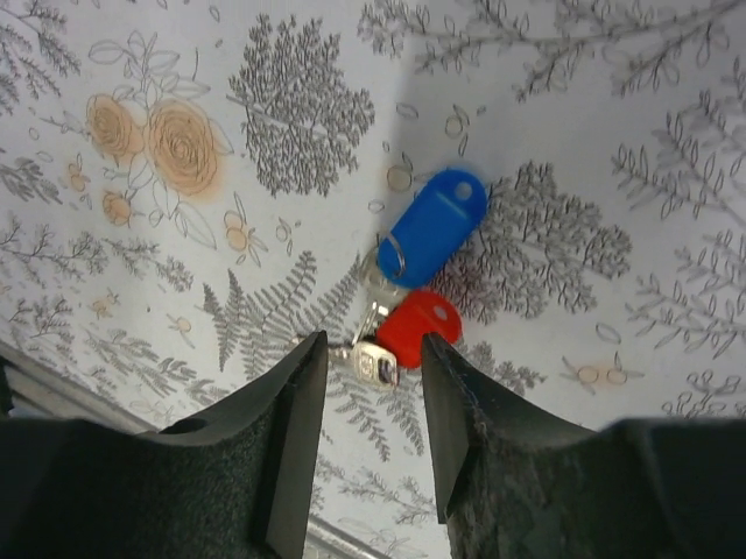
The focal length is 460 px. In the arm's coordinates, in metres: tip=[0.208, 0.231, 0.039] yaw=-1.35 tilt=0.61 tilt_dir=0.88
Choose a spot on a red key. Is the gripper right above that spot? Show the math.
Red key: at (423, 313)
Spot straight below the gripper: (402, 310)
Error right in the picture ≈ 0.009 m
Error up in the picture ≈ 0.001 m
Picture right, in the arm's axes = (cos(yaw), sin(yaw)) = (cos(-1.35), sin(-1.35)) = (0.219, -0.976)
Picture up, in the arm's axes = (-sin(yaw), cos(yaw)) = (0.976, 0.219)
Move = error right × picture right + error up × picture up = 0.009 × (0.219, -0.976) + 0.001 × (0.976, 0.219) = (0.003, -0.009) m
Goal = tip + move = (0.208, 0.231) + (0.003, -0.009) = (0.211, 0.222) m
Distance to move = √(0.003² + (-0.009)²) = 0.009 m
Lined up (within 0.02 m)? 0.009 < 0.02, so yes
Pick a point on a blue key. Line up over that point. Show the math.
Blue key: at (449, 209)
Spot straight below the gripper: (402, 310)
Error right in the picture ≈ 0.015 m
Error up in the picture ≈ 0.040 m
Picture right, in the arm's axes = (cos(yaw), sin(yaw)) = (cos(-1.35), sin(-1.35)) = (0.219, -0.976)
Picture up, in the arm's axes = (-sin(yaw), cos(yaw)) = (0.976, 0.219)
Move = error right × picture right + error up × picture up = 0.015 × (0.219, -0.976) + 0.040 × (0.976, 0.219) = (0.042, -0.006) m
Goal = tip + move = (0.208, 0.231) + (0.042, -0.006) = (0.250, 0.225) m
Distance to move = √(0.042² + (-0.006)²) = 0.042 m
Lined up to begin with (within 0.02 m)? 0.042 ≥ 0.02, so no
